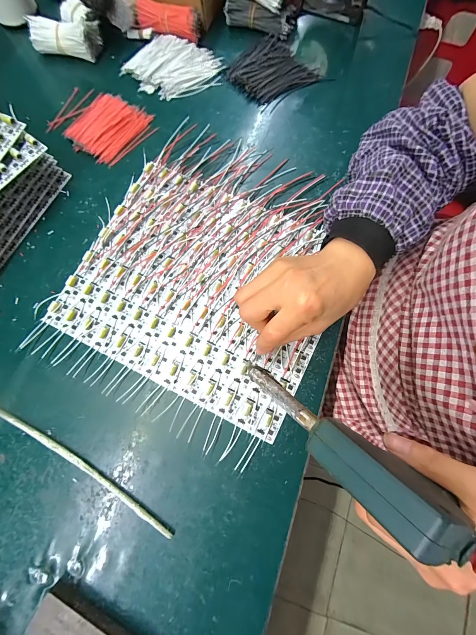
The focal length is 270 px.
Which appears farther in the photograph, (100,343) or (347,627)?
(347,627)

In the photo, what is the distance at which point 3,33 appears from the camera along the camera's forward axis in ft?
1.428

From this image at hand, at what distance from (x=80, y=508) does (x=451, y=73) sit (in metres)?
1.830

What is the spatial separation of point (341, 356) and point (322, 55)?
495mm

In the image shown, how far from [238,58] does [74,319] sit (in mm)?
431

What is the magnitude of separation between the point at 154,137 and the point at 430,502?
0.467 meters

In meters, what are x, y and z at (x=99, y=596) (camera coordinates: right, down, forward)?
(-0.127, 0.255, 0.241)

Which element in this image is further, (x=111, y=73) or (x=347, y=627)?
(x=347, y=627)

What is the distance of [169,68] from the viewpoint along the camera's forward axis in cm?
39.0

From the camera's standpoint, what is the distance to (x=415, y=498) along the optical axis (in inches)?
5.40

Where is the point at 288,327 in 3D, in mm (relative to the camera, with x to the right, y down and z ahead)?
(43, 9, 228)

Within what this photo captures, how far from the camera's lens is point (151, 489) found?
26.5 centimetres

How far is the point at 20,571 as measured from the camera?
24.8 centimetres

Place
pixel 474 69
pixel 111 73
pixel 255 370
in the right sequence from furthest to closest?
pixel 474 69, pixel 111 73, pixel 255 370

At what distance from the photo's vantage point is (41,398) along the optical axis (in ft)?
0.943

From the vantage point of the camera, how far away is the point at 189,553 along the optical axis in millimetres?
251

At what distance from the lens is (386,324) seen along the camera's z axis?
30.7 centimetres

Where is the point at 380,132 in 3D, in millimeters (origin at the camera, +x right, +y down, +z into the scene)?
(154, -198, 296)

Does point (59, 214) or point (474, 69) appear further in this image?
point (474, 69)

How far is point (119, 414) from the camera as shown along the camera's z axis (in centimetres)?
28.3

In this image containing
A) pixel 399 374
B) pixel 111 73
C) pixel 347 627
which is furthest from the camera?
pixel 347 627

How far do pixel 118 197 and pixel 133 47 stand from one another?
0.848 ft

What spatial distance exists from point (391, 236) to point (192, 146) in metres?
0.280
